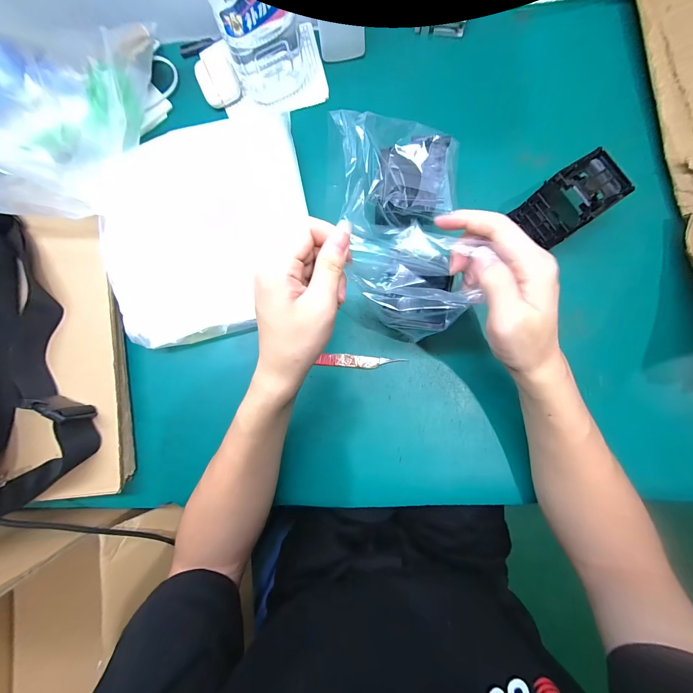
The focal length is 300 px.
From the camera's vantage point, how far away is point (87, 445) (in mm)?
322

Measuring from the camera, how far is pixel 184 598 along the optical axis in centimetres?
25.4

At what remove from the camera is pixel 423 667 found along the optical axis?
242 millimetres

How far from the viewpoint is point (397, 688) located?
0.753ft

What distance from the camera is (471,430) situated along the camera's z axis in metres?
0.333

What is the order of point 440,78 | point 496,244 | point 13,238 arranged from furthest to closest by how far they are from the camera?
point 440,78 → point 13,238 → point 496,244

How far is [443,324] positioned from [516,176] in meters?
0.229

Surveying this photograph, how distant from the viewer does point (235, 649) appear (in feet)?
0.854

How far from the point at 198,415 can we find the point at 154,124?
369 millimetres

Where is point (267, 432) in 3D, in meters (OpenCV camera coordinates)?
(-0.068, 0.074, 0.253)

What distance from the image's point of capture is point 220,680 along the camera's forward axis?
0.231 meters

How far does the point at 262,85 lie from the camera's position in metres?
0.345

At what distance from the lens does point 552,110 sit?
36.0 centimetres

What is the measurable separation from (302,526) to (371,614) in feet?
0.435

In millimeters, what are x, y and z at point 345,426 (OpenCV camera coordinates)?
(-1, 92, 343)

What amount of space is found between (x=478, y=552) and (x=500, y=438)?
0.521ft

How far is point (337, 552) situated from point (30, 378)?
40.9 centimetres

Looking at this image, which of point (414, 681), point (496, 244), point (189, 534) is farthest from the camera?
point (189, 534)

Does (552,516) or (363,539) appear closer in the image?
(552,516)

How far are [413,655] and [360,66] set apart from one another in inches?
24.57

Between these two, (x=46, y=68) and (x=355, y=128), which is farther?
(x=46, y=68)

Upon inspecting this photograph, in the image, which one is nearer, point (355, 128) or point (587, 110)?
point (355, 128)

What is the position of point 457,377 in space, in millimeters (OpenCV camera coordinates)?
(126, 35, 337)
